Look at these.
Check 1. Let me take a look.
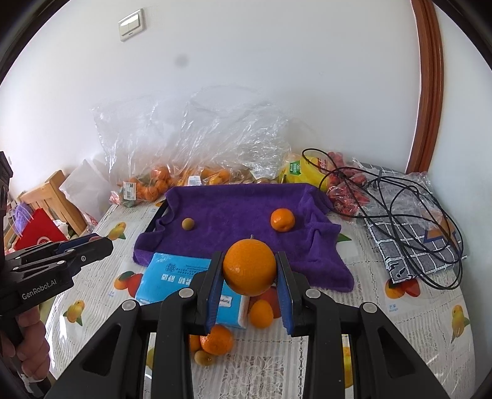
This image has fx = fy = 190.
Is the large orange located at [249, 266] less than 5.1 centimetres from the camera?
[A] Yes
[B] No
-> [B]
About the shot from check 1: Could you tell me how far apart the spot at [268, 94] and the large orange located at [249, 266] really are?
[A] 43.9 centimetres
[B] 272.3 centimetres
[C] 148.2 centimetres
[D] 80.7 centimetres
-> [A]
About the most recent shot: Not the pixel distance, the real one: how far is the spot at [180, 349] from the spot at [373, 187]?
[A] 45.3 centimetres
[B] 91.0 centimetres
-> [A]
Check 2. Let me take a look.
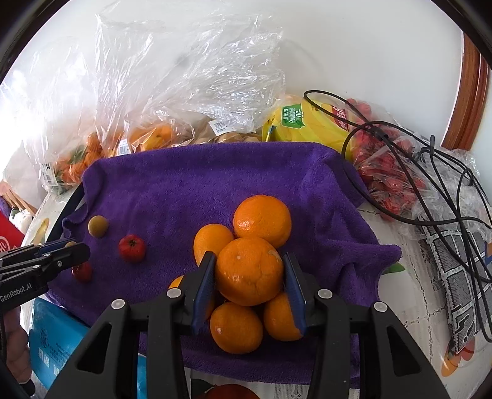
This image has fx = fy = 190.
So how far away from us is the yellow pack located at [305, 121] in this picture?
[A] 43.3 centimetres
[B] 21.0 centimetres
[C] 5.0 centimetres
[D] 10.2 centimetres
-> [B]
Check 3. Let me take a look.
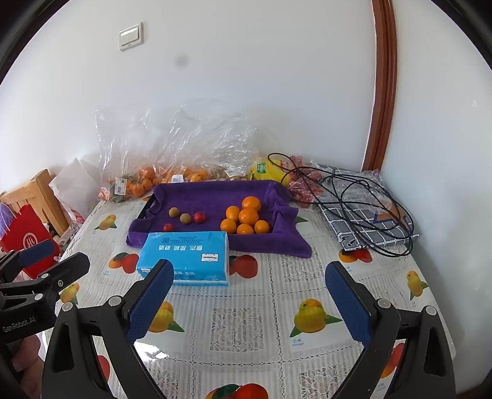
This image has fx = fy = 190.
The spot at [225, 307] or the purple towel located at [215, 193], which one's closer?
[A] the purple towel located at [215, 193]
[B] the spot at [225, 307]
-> [B]
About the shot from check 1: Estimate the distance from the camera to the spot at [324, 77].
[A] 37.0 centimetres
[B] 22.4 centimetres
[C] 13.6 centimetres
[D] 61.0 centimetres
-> [A]
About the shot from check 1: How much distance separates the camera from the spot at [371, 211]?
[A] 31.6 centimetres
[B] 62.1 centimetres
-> [A]
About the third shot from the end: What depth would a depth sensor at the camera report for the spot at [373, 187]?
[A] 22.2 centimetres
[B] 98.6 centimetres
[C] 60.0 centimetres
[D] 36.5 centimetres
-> [D]
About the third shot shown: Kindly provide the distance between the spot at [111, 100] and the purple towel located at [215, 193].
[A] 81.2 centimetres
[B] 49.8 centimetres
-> [B]
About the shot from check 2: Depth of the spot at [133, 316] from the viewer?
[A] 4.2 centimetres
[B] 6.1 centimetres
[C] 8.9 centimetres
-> [B]
